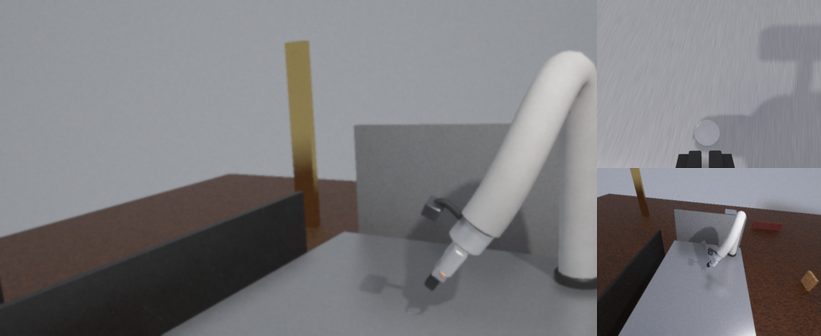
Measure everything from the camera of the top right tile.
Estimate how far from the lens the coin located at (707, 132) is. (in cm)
Roughly 18.4cm from the viewpoint.
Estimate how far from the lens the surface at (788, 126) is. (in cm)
Roughly 19.0cm from the viewpoint.
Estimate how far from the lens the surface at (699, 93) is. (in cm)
Roughly 20.3cm from the viewpoint.
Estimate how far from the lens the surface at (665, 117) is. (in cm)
Roughly 19.1cm from the viewpoint.
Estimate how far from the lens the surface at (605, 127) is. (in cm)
Roughly 18.6cm from the viewpoint.
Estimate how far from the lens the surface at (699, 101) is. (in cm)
Roughly 19.9cm from the viewpoint.
